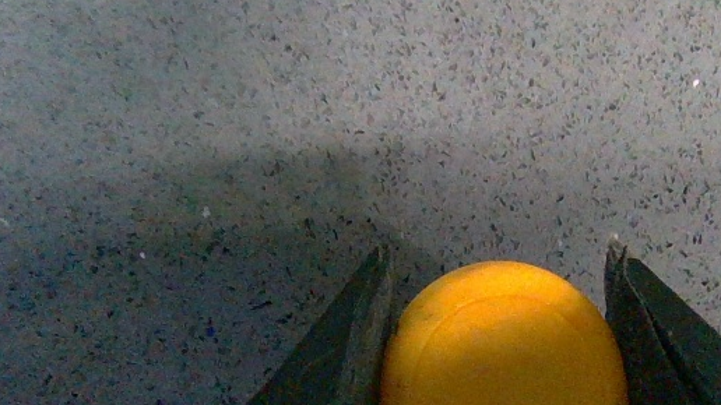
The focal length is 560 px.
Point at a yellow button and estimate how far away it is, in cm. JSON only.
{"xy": [505, 374], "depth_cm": 7.8}
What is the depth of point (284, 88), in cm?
19.1
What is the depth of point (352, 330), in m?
0.075
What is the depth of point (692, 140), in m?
0.189
